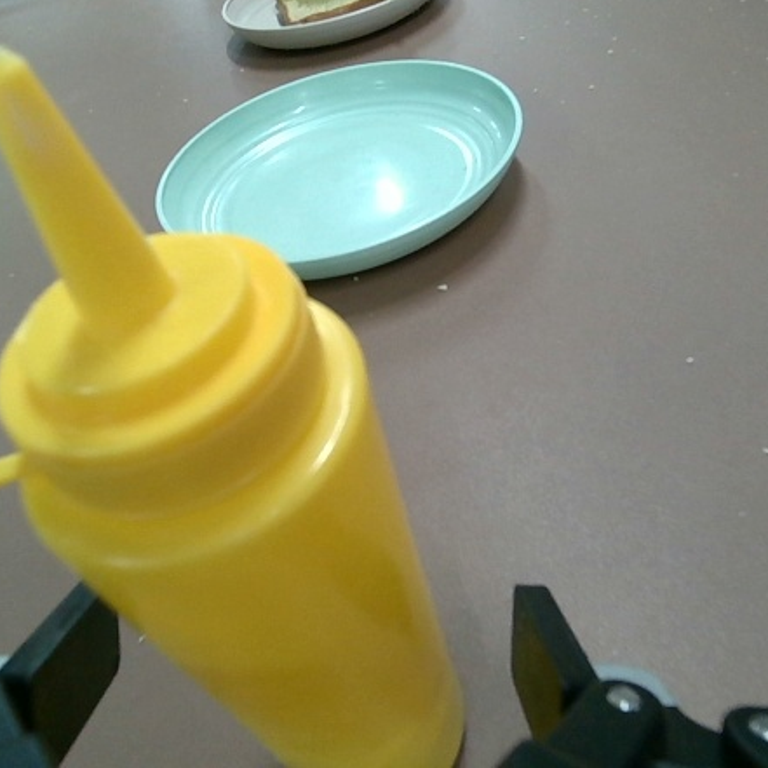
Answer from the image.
> Is there more horizontal room between the nozzle near (108, 267) and the right edge of the photo than between it and the left edge?
Yes
> For the nozzle near (108, 267) to come late in a sideways sweep across the picture, which side should the sweep start on, right or left?
Right
> Pulling the yellow squeeze bottle near (181, 401) to centre it in the picture: is the leading edge its left or right side?
Right
> Sweeping sideways from the photo's centre, which direction gets you to the edge without ever passing the yellow squeeze bottle near (181, 401), left or right?
Right
